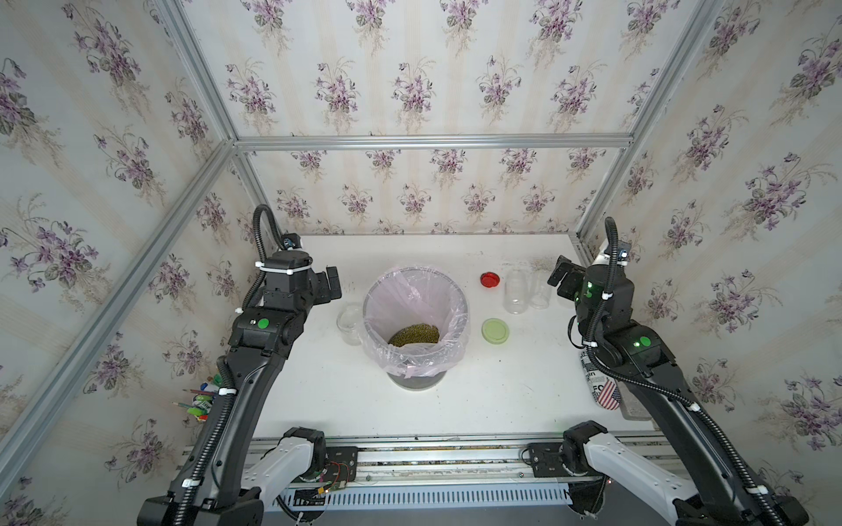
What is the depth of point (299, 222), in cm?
122.4
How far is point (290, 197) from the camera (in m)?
1.136
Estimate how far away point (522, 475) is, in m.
0.732
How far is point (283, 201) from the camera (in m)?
1.152
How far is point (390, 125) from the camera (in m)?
0.962
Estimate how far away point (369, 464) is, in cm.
75.7
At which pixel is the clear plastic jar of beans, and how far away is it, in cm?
(517, 279), 107.5 cm
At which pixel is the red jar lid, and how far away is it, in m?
(488, 280), 1.094 m
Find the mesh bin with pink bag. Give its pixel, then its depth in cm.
(415, 324), 95.4 cm
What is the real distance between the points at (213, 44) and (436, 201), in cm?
74.7
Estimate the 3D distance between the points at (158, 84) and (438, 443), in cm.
103.2
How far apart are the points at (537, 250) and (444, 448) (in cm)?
76.7
